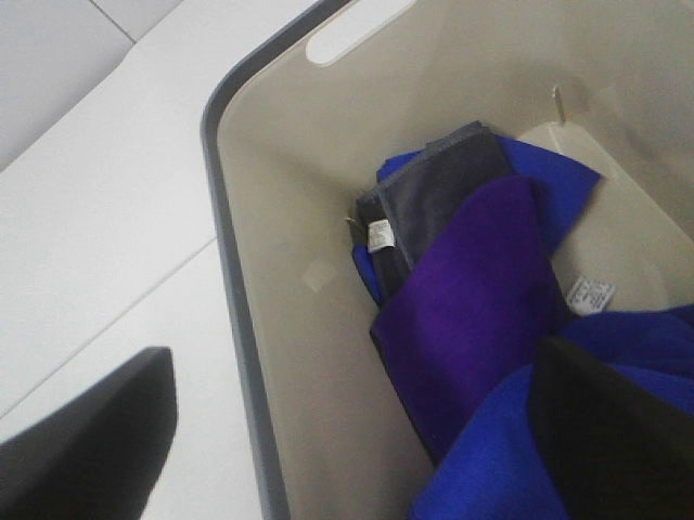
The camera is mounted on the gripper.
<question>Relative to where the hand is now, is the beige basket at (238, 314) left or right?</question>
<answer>Should be left.</answer>
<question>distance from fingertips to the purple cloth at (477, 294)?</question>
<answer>Looks like 24.7 cm.</answer>
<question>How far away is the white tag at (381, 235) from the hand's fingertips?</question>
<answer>Estimated at 30.8 cm.</answer>
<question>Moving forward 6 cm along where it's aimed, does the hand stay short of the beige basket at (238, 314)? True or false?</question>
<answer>True.</answer>
